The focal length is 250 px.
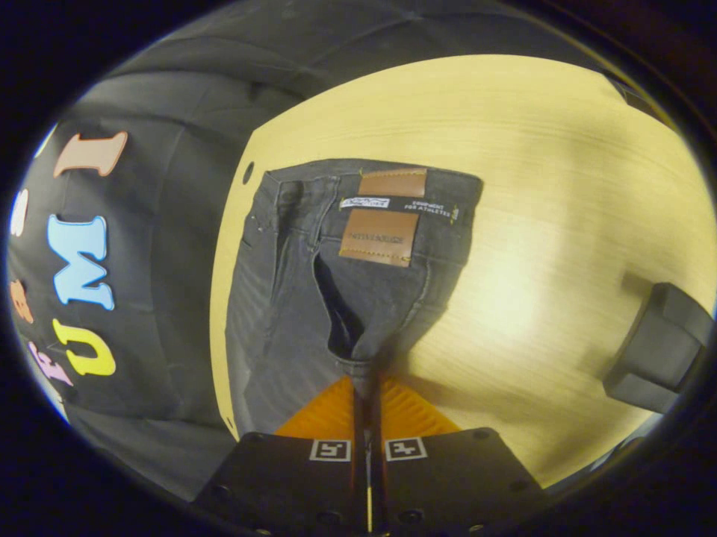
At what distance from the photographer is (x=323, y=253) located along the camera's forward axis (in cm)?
17.7

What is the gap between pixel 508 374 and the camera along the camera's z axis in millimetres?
96

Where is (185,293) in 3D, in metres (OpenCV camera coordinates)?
(-0.608, 0.094, 0.671)

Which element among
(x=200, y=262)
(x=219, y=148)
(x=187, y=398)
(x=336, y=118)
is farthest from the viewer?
(x=187, y=398)

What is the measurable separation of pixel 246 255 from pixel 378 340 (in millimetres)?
268

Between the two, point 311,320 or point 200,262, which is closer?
point 311,320

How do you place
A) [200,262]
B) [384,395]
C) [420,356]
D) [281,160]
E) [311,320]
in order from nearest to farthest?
[384,395] → [420,356] → [311,320] → [281,160] → [200,262]

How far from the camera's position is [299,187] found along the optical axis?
197 millimetres

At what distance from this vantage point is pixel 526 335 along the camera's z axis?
0.305 ft

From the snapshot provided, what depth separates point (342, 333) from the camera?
15.7cm

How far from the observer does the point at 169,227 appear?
1.824 feet

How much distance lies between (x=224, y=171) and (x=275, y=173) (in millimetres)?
487

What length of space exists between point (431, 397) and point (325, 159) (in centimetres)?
25.9

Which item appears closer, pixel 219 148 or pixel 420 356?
pixel 420 356

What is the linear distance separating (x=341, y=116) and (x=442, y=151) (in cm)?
15.6

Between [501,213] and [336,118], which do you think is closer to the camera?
[501,213]

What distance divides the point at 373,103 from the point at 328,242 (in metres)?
0.17

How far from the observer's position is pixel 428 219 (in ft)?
0.40

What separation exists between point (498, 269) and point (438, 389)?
90 millimetres

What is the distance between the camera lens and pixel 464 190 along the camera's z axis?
11.8 cm

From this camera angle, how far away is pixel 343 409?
0.09m

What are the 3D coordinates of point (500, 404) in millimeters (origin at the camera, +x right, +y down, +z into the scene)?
(79, 86, 94)

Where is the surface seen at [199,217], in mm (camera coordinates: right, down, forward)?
(-502, -186, 615)
